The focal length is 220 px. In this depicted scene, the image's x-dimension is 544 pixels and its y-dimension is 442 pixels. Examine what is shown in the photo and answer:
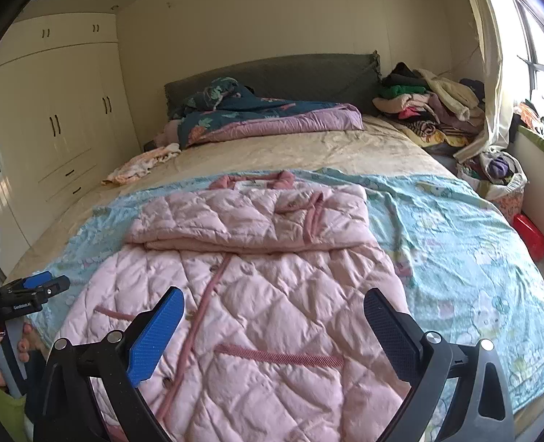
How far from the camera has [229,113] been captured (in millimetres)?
1393

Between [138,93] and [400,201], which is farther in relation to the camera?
[138,93]

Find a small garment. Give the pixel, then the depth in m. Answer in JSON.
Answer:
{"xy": [141, 164], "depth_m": 1.134}

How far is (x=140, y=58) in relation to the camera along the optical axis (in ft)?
6.035

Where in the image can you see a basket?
(500, 179)

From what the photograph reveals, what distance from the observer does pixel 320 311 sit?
24.6 cm

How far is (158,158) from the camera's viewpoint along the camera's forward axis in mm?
1226

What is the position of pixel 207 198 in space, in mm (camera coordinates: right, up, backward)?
(-140, 48, -468)

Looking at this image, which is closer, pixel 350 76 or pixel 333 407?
pixel 333 407

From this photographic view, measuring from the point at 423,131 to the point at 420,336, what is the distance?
66.21 inches

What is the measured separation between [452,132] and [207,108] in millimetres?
1835

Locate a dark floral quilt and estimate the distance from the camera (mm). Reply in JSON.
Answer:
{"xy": [254, 113], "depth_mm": 1329}

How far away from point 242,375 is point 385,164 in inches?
30.28

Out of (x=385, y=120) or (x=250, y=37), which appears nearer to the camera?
(x=385, y=120)

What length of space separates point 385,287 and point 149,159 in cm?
136.4

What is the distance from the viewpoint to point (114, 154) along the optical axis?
6.995ft

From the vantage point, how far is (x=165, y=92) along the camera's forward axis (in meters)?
1.928

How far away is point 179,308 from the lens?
10.7 centimetres

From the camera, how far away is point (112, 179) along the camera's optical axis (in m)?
1.077

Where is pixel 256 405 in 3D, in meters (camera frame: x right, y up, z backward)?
(-0.016, -0.178, -0.160)
